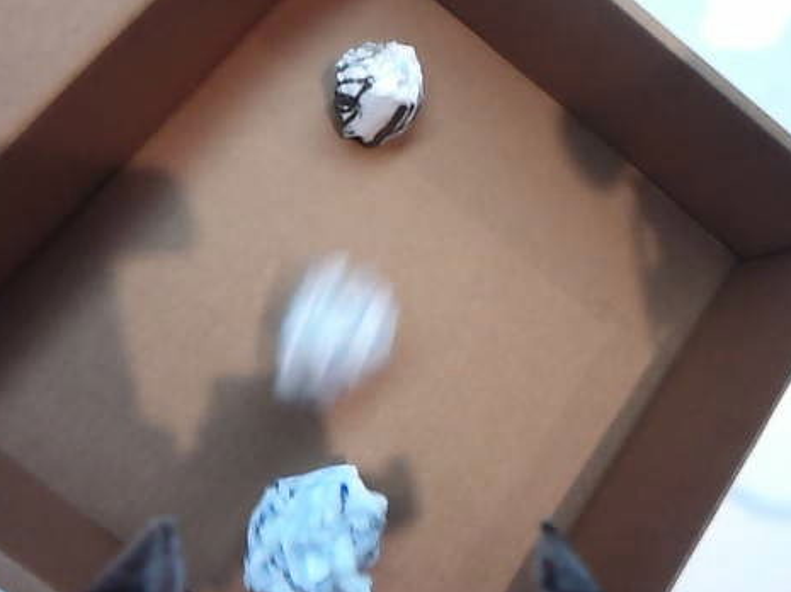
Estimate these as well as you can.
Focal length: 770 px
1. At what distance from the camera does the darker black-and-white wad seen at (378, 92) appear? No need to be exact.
0.23 metres.
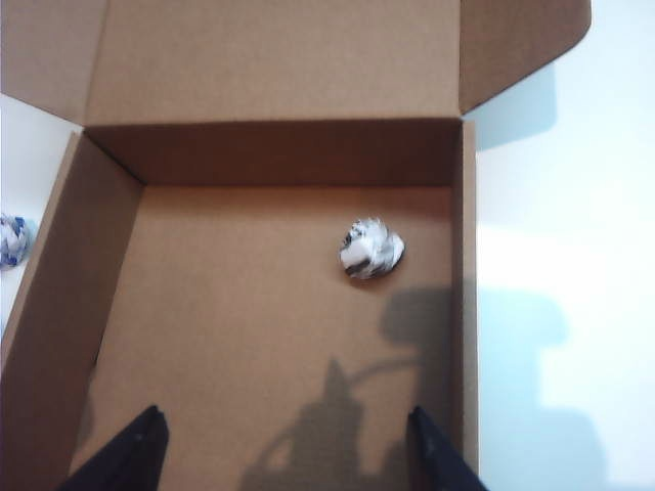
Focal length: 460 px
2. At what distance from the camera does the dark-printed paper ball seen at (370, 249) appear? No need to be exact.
0.23 metres.
